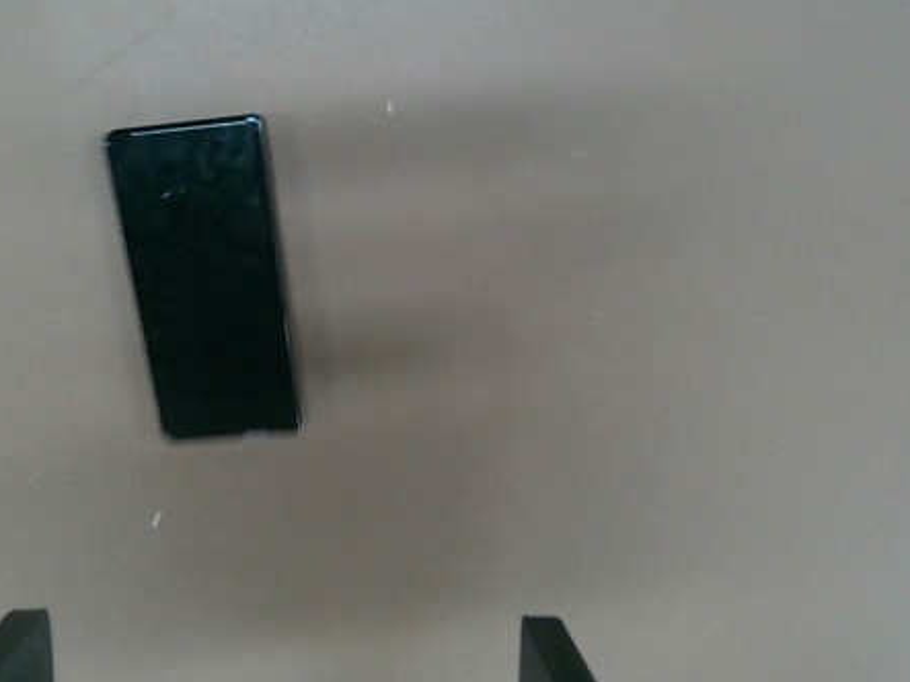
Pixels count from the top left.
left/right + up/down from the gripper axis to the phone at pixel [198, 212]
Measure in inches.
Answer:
left 2.2 inches, up 3.8 inches
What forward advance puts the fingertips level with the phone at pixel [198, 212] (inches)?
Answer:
8.5 inches
